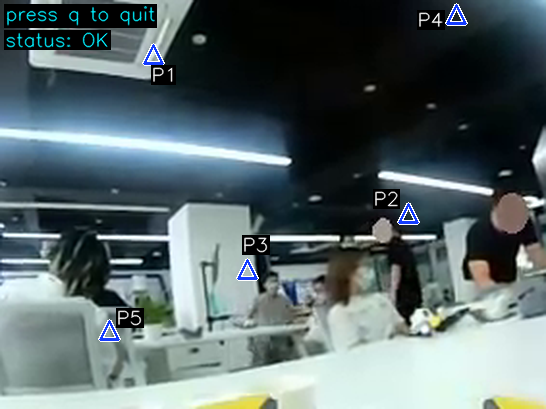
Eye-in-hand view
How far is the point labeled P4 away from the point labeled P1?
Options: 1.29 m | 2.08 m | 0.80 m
2.08 m
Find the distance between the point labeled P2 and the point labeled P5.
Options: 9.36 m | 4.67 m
4.67 m
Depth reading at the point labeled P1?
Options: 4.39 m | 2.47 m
2.47 m
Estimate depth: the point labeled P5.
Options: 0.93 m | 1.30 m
1.30 m
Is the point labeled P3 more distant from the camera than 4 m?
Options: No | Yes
Yes
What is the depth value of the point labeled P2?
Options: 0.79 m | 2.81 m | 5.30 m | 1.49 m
5.30 m
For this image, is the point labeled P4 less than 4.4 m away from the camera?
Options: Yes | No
Yes
